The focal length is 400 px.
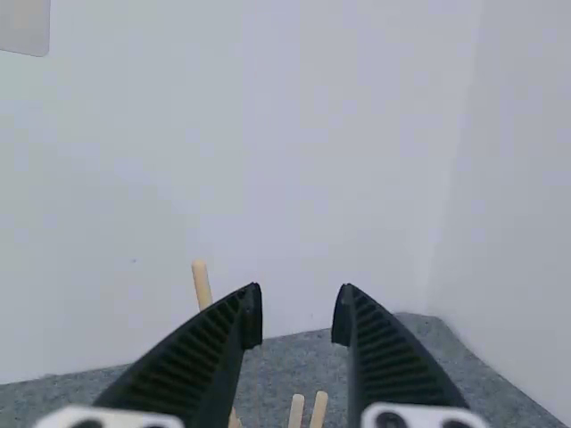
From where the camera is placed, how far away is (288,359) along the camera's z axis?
47.7 cm

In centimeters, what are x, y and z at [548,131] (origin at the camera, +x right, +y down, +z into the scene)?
(26.9, -8.8, 42.7)

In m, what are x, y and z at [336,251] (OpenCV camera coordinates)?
(0.057, 0.049, 0.530)

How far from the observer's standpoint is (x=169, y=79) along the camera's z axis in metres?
0.387

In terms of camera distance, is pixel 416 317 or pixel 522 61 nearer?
pixel 522 61

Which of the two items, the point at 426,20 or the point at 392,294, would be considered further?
the point at 392,294

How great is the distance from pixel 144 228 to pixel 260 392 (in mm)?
213

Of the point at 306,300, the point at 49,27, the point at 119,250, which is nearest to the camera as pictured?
the point at 49,27

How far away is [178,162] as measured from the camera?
416mm

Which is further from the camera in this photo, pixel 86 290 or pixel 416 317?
pixel 416 317

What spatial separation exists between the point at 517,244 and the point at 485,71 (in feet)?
0.683

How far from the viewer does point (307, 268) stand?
1.711 feet

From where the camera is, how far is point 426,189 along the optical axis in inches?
21.62

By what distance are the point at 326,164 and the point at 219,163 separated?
0.126m

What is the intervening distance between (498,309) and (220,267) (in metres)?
0.347

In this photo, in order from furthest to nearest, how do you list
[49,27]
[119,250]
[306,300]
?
1. [306,300]
2. [119,250]
3. [49,27]

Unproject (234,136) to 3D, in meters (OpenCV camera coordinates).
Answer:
(-0.063, -0.083, 0.427)

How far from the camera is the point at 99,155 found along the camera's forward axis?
0.388 m

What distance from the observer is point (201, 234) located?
1.485 ft

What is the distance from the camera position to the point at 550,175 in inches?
16.94

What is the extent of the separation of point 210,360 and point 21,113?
0.365 meters

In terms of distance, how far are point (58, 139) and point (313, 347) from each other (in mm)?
361

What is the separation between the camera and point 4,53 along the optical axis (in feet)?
1.108
